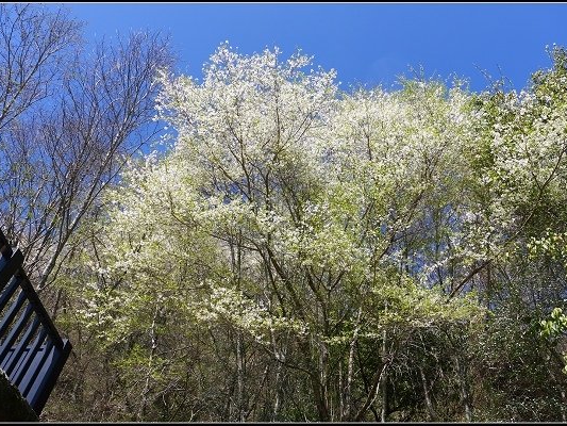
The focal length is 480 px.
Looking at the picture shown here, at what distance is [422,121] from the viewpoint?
8.07m

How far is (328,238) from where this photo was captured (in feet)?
22.0

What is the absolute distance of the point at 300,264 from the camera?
7.53 meters

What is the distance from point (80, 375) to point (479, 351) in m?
8.01

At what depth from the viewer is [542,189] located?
747 cm

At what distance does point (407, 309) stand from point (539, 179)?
126 inches

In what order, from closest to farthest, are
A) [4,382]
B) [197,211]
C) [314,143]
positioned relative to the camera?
[4,382] → [197,211] → [314,143]

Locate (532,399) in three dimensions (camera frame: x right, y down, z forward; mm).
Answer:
(4165, 3124, 8036)

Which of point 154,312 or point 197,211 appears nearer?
point 197,211

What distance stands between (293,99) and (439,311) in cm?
428

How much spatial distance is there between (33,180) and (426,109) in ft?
23.2

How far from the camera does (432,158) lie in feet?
26.0

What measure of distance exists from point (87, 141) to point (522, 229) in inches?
300

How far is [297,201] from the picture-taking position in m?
8.78

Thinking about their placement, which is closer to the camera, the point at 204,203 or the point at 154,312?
the point at 204,203

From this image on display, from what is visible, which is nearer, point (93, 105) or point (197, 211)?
point (197, 211)

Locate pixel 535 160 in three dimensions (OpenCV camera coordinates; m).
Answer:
(3.83, -0.80, 7.30)

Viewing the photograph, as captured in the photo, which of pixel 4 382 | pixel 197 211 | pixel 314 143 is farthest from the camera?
pixel 314 143

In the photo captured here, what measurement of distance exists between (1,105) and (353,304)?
6.48 m

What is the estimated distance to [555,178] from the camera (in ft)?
25.1

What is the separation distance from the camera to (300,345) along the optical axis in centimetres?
791

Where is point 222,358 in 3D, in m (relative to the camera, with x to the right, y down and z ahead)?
(-1.18, 2.84, 9.46)

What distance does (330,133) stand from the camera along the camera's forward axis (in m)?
8.71
